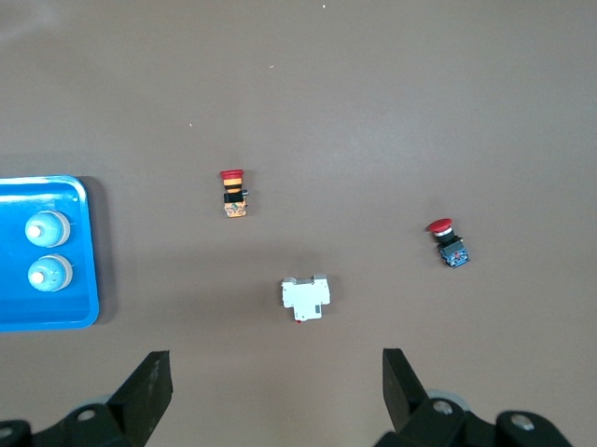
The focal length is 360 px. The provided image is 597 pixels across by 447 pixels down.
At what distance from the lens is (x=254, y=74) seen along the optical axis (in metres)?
0.598

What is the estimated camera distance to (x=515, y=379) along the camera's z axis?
63.9 cm

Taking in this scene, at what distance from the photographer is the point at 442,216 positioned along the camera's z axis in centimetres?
61.3

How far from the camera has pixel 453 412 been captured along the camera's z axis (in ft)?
0.333

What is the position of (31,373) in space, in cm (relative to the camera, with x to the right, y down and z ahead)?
(-50.0, 27.7, 66.4)

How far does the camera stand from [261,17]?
1.928ft

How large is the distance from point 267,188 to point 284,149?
0.236 feet

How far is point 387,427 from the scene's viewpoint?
2.151 ft

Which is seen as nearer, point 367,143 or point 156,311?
point 367,143

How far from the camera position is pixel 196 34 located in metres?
0.593

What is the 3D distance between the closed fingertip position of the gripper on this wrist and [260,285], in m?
0.477

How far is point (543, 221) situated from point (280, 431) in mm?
598

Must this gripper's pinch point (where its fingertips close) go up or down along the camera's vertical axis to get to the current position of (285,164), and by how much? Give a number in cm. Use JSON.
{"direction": "up", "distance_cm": 16.2}

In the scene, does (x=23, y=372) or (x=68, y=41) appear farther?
(x=23, y=372)

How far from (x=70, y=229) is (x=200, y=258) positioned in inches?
9.24

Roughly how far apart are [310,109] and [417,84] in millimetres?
181

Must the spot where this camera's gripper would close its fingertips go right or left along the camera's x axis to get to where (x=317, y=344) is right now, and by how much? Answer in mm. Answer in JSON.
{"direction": "right", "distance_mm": 41}

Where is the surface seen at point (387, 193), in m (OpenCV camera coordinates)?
(0.148, -0.054, 0.612)

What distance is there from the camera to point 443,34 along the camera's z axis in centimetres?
58.2

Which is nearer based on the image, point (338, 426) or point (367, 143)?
point (367, 143)

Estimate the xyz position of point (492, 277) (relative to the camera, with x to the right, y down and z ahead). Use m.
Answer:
(0.334, 0.092, 0.622)

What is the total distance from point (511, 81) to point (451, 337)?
0.445 metres

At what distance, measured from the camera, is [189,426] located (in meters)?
0.666

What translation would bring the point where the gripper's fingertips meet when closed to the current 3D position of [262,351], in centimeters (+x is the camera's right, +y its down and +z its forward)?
(-5.7, 16.8, 48.3)

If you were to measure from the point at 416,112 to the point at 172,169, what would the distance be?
423 mm
